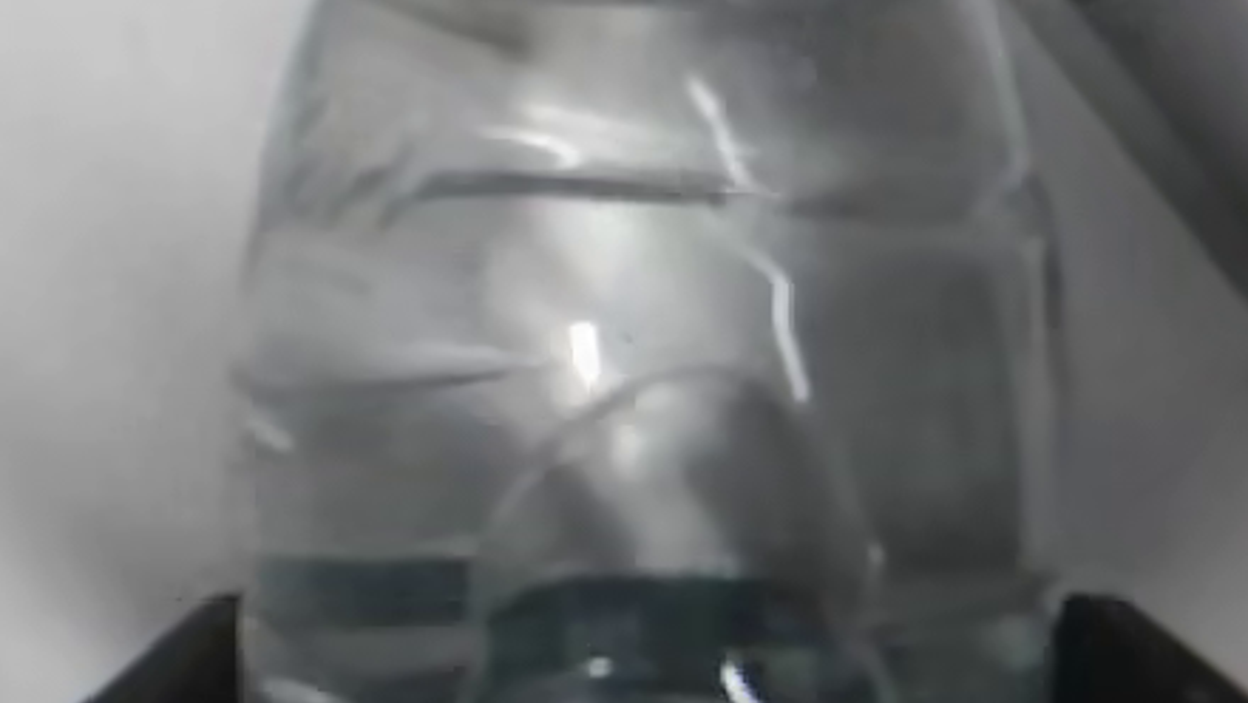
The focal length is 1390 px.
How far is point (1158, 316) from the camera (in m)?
0.14
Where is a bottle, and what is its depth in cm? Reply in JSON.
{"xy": [650, 347], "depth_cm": 11.9}
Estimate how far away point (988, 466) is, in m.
0.13
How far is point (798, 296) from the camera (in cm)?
12.4
